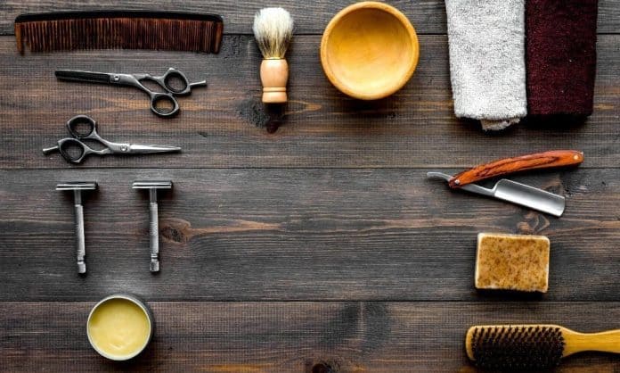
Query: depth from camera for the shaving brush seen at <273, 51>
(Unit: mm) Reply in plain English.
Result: Looking through the camera, the shaving brush seen at <273, 51> is about 961 millimeters away.
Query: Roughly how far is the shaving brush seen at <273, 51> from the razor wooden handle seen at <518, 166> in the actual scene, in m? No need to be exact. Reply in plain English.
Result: Measured in 3D, the distance from the shaving brush seen at <273, 51> to the razor wooden handle seen at <518, 166> is 0.29 meters.
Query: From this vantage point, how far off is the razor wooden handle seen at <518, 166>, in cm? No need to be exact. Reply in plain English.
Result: The distance between the lens and the razor wooden handle seen at <518, 166> is 98 centimeters.
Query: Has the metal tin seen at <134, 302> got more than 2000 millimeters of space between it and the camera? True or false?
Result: False
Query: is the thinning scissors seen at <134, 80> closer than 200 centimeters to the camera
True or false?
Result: True
